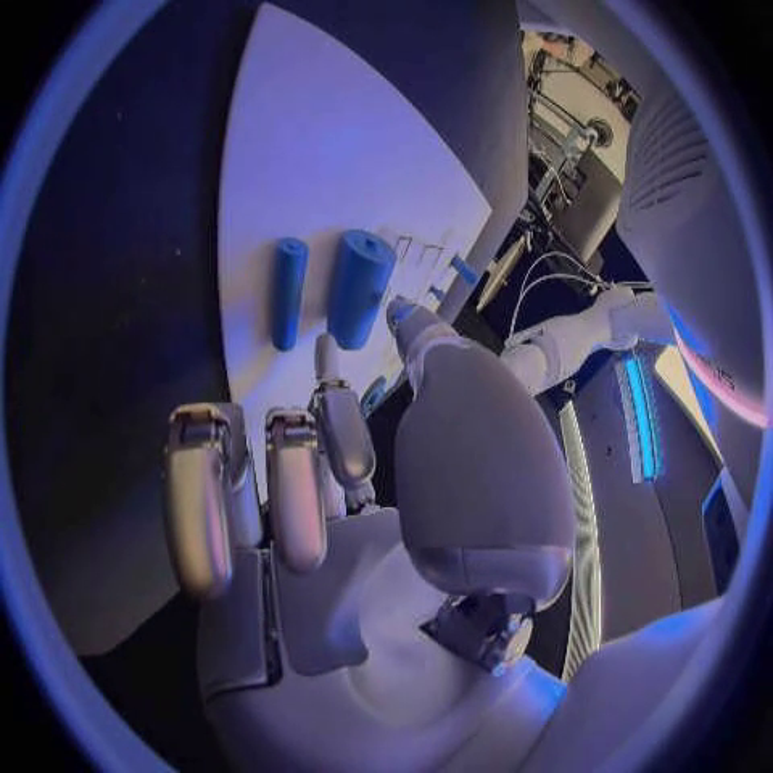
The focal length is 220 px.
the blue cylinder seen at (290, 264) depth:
9 centimeters
